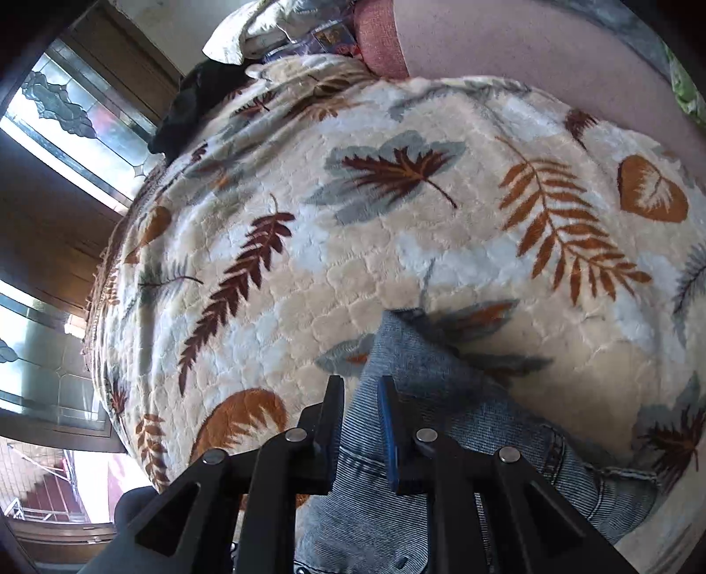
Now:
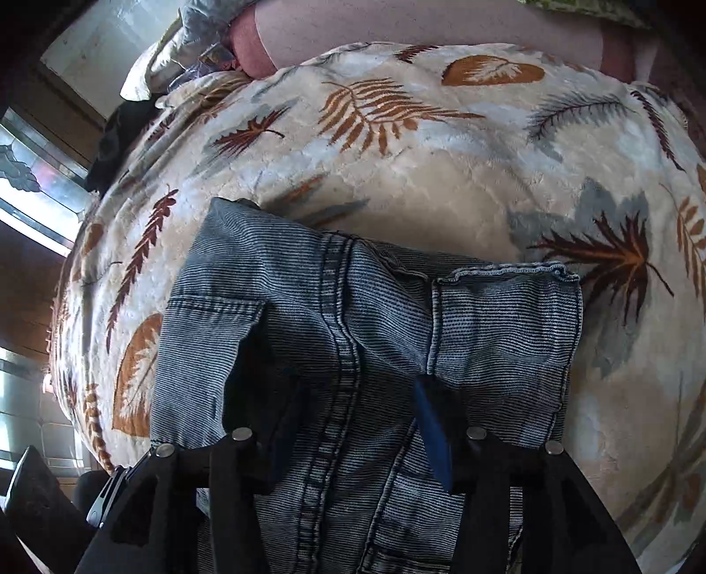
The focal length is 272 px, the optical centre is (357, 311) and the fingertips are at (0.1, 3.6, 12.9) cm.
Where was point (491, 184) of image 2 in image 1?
[643, 382]
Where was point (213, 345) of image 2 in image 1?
[414, 521]
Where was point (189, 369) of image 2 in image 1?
[375, 531]
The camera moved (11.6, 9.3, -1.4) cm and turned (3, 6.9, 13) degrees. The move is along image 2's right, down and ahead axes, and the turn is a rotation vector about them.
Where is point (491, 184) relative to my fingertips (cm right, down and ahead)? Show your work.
Same point in image 1: (643, 382)
Lens distortion: too large to triangulate
Estimated depth ≈ 14.6 cm
Right of the camera ≈ 8.6 cm
Down from the camera ≈ -8.2 cm
Offset = (right, down, depth) − fingertips = (8.6, -8.2, 14.6) − (0.1, 3.6, 12.9) = (8.5, -11.8, 1.7) cm
Between the fingers? no
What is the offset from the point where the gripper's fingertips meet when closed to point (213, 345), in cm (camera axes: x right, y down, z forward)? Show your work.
Same point in image 1: (414, 521)
Lens distortion: too large to triangulate
Estimated depth ≈ 11.8 cm
Right of the camera ≈ -7.0 cm
Down from the camera ≈ 1.6 cm
Offset = (right, down, depth) − fingertips = (-7.0, 1.6, 11.8) − (0.1, 3.6, 12.9) = (-7.1, -2.0, -1.1) cm
Between the fingers? no
